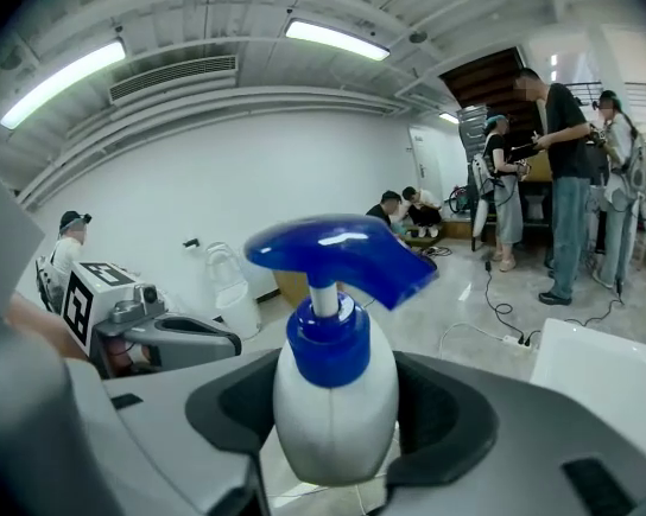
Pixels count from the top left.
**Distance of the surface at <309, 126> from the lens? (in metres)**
About 2.48 m from the camera.

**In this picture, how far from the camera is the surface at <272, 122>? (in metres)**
2.24 m, roughly.

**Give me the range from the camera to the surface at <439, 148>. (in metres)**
4.00 m from the camera.

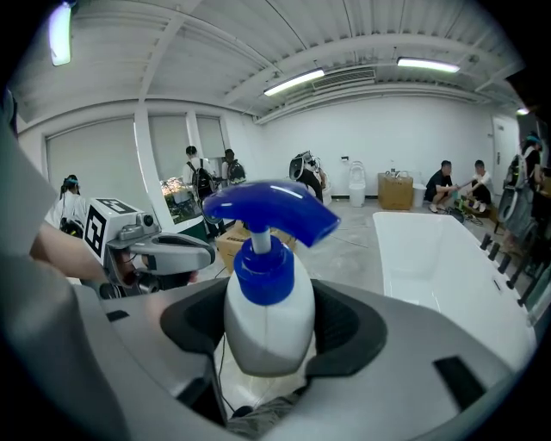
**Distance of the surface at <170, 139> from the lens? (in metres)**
About 1.87 m from the camera.

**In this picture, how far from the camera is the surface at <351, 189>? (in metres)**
2.55 m, roughly.

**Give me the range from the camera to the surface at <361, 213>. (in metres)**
2.30 m from the camera.

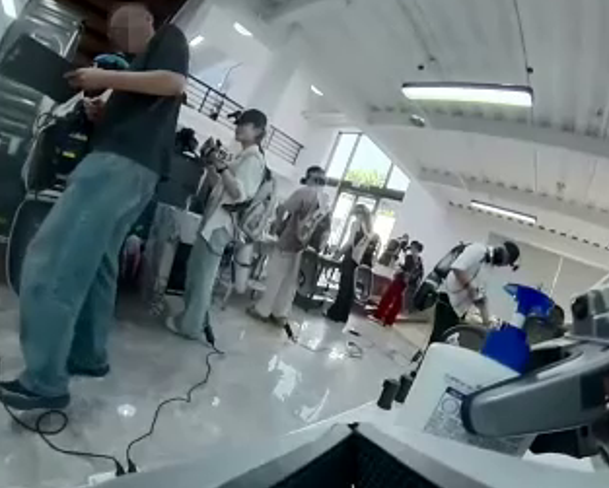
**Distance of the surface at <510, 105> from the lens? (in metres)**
About 2.40 m from the camera.

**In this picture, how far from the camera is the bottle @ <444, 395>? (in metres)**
0.14 m, roughly.

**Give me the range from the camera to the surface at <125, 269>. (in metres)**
2.40 m from the camera.

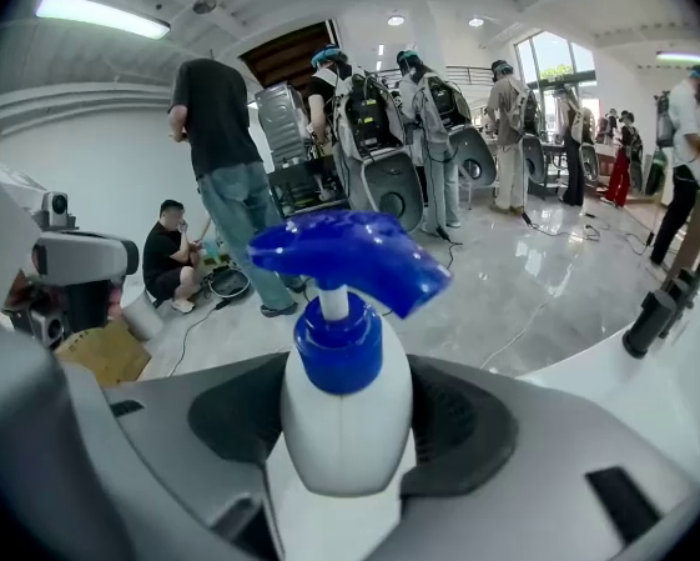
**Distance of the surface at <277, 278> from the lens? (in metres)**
About 1.16 m from the camera.

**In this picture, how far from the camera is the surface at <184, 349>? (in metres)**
1.13 m, roughly.

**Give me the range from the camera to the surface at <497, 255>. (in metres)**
1.17 m from the camera.

